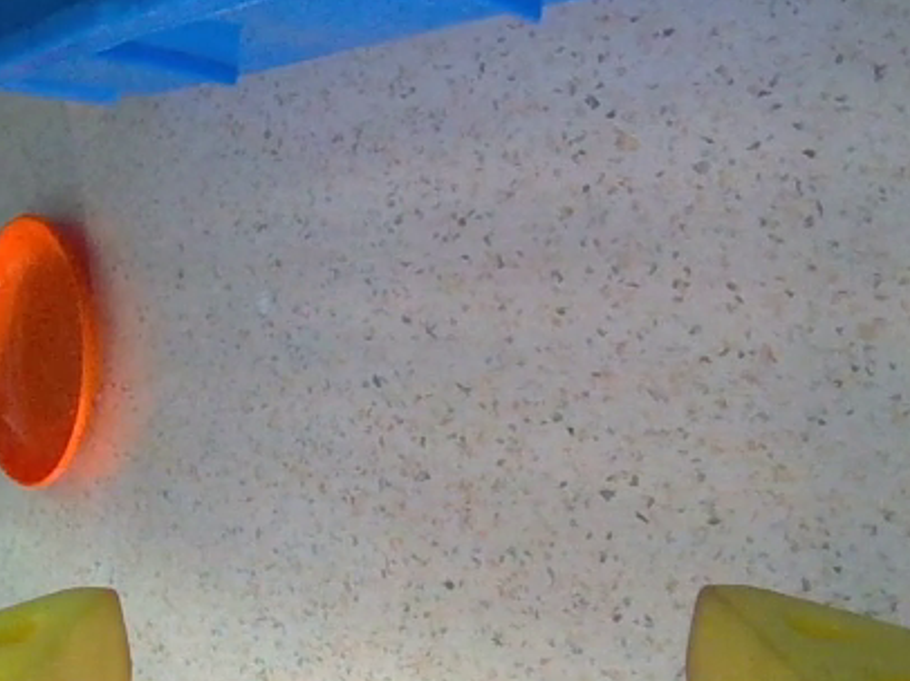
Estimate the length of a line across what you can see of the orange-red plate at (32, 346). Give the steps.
Actual span ≈ 14.6 cm
Edges: (36, 216), (36, 484)
Span in the image = 484 - 216 = 268 px
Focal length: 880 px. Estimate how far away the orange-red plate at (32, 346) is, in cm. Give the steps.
Depth = focal length · actual span / span in the image = 880 · 14.6 / 268 = 47.9 cm
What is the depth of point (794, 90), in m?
0.215
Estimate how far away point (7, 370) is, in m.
0.520
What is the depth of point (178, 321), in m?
0.408
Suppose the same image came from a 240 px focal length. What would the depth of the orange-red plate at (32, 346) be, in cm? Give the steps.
Depth = focal length · actual span / span in the image = 240 · 14.6 / 268 = 13.1 cm
